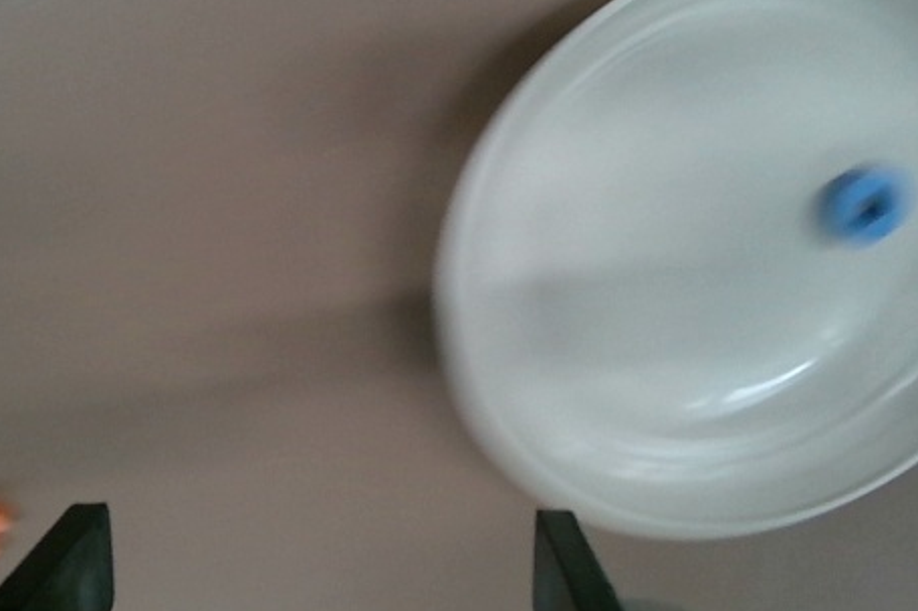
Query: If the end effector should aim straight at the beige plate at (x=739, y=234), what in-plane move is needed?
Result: right: 13.1cm, up: 5.3cm
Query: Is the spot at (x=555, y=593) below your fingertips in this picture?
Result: yes
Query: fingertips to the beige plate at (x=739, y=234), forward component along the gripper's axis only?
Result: 10.0cm
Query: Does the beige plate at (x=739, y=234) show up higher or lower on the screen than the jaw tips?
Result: higher
